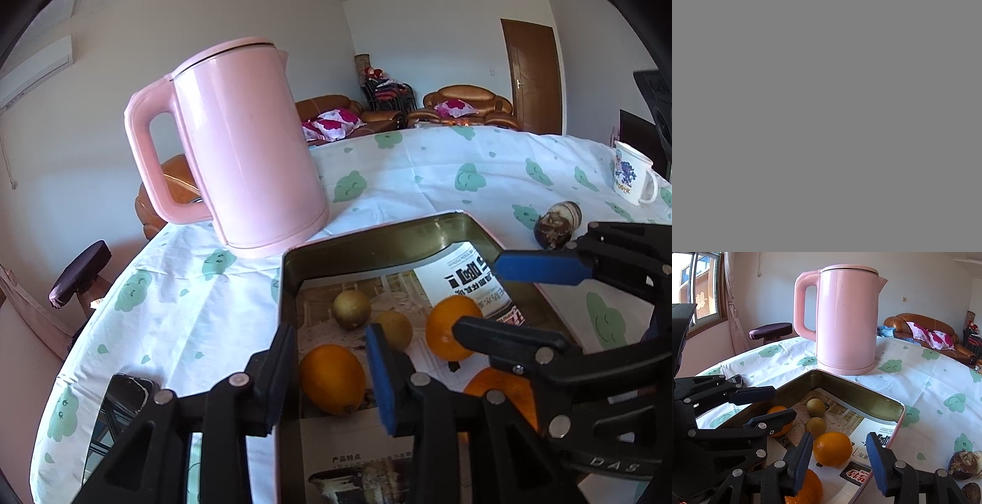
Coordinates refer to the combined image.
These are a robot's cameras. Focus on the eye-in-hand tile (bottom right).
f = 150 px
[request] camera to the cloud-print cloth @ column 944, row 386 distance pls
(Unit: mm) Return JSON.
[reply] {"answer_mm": 244}
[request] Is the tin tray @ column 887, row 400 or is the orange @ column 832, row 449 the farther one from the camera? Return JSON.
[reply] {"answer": "tin tray"}
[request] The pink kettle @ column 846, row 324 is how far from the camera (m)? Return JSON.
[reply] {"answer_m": 0.266}
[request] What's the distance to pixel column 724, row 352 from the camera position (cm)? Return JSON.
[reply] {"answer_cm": 159.7}
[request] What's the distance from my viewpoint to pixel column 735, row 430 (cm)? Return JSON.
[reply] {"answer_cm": 9.0}
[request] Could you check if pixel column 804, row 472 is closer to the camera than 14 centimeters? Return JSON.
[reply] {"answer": true}
